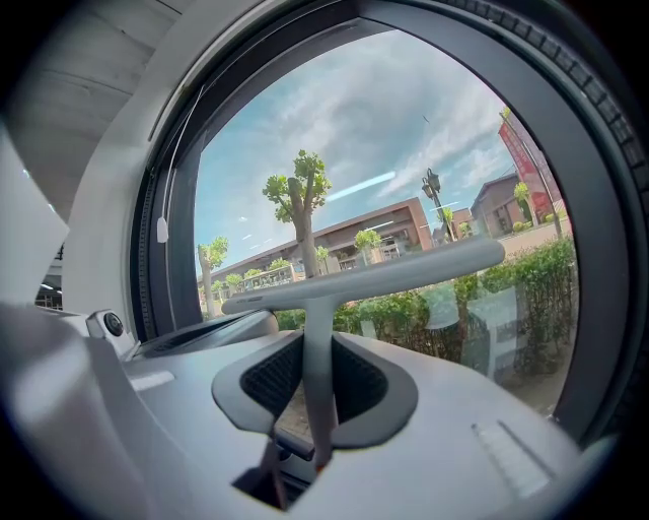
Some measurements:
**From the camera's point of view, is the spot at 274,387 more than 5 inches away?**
no

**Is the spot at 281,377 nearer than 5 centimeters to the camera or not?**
no

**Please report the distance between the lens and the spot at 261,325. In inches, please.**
4.1 inches

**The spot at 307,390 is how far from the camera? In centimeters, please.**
8.5 centimeters

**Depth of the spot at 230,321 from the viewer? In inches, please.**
3.9 inches

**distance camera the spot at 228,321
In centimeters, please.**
10.0 centimeters

